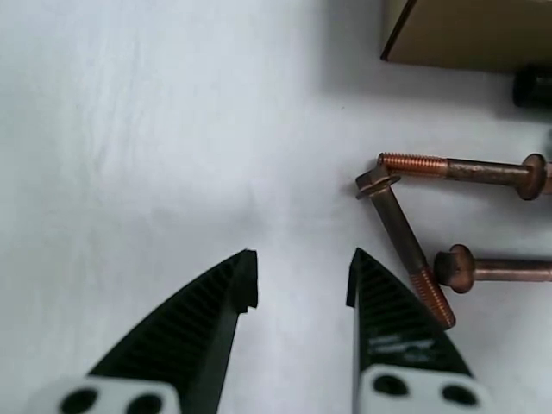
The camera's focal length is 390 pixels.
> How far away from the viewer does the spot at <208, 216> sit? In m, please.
around 0.181 m
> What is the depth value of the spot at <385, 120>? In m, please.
around 0.188 m
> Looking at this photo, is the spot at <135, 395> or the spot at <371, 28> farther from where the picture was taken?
the spot at <371, 28>
